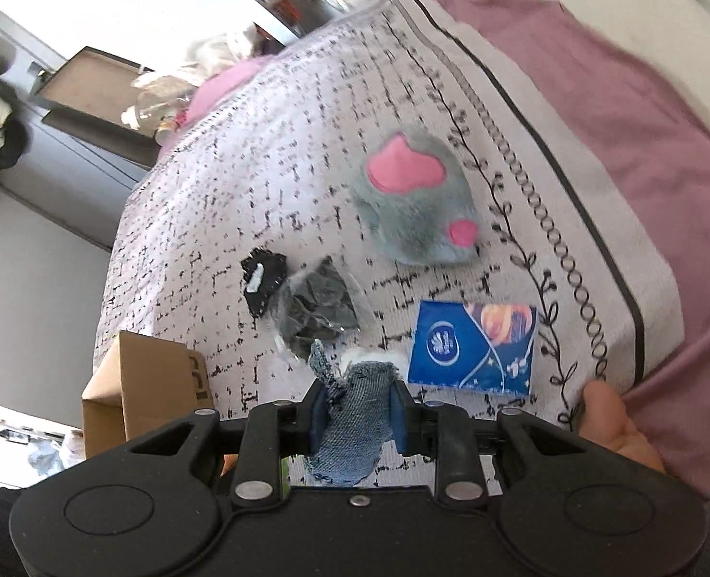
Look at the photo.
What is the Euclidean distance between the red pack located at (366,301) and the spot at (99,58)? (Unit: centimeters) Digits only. not in frame
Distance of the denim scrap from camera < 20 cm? yep
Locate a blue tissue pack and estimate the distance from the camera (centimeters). (474,354), 18.5 cm
